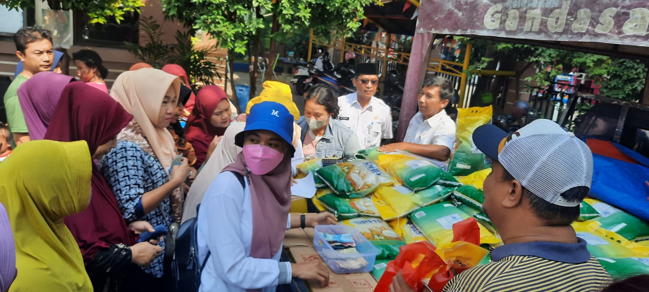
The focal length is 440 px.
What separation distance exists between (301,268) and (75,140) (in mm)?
1253

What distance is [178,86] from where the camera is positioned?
2.94 m

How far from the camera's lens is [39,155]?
155 centimetres

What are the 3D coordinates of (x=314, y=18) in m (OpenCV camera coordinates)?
(-0.13, -1.80, 6.15)

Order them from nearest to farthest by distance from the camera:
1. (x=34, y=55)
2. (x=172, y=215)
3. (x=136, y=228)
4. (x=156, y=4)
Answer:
(x=136, y=228), (x=172, y=215), (x=34, y=55), (x=156, y=4)

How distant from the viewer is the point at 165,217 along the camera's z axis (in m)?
2.53

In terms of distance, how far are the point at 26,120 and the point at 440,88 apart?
10.7ft

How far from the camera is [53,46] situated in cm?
572

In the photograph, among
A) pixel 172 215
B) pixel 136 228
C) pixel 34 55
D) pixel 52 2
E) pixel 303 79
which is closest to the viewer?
pixel 136 228

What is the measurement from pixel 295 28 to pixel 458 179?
378 centimetres

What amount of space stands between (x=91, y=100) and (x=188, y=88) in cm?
169

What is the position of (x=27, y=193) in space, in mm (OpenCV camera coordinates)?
(-1020, 164, 1503)

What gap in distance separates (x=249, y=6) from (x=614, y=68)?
6374mm

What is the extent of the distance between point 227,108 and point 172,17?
3.39 meters

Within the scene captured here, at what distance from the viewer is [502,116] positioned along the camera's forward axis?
733cm

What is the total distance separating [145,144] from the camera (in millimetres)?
2514

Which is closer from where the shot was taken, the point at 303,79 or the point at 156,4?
the point at 156,4

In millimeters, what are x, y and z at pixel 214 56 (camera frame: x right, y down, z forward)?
(-2379, -1924, 9461)

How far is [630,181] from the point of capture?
2709 millimetres

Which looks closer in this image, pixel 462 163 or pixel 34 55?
pixel 462 163

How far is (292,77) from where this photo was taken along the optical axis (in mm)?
16859

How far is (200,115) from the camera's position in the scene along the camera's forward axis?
147 inches

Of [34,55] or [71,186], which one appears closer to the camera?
[71,186]
